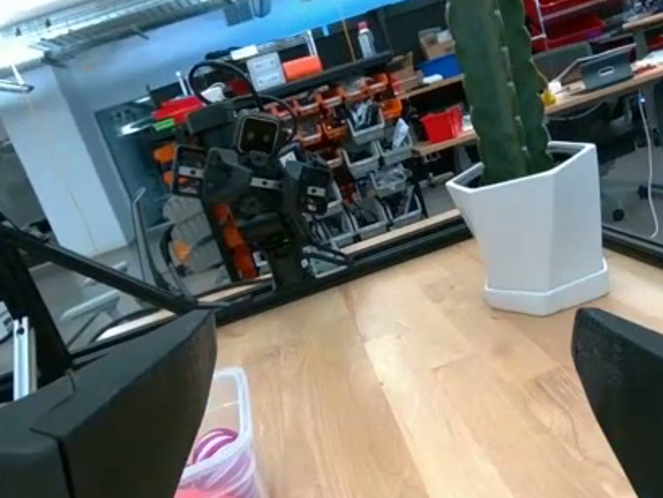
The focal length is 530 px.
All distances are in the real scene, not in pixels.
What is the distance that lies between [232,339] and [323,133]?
63.60 inches

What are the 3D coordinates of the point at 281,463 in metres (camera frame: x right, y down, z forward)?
(-0.039, 0.169, 0.419)

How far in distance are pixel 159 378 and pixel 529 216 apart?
43.8 centimetres

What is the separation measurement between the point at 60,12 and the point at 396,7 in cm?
269.7

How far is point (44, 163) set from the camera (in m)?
4.75

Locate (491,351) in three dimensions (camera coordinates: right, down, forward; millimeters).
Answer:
(144, 91, 470)

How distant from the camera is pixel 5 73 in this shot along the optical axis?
4579mm

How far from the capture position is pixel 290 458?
0.42 m

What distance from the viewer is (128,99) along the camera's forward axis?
4813 mm

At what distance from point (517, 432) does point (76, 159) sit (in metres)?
5.15

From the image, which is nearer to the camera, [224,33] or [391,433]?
[391,433]

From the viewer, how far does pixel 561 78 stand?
8.384 ft

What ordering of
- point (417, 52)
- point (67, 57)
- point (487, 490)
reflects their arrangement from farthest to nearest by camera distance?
point (67, 57)
point (417, 52)
point (487, 490)

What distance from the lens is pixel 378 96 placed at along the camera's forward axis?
2.27 meters

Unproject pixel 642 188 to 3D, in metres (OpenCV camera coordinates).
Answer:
(1.834, -0.354, 3.033)

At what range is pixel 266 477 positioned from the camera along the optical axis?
1.339 feet

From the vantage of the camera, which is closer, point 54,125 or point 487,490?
point 487,490

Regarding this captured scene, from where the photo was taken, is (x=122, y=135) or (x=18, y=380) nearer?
(x=18, y=380)

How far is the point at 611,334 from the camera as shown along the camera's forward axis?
9.2 centimetres

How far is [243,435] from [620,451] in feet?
0.85

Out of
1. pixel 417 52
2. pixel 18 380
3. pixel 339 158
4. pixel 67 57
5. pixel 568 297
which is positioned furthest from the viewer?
pixel 67 57

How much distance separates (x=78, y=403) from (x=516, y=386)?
0.40 meters

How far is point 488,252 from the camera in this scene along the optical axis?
1.696ft
